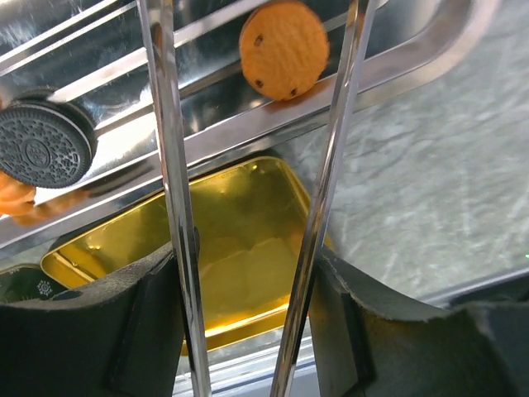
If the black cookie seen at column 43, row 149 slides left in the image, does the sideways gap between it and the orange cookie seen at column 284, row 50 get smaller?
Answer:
No
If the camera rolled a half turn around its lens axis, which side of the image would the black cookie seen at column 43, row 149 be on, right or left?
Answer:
Right
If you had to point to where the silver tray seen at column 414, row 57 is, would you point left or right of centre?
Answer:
Right
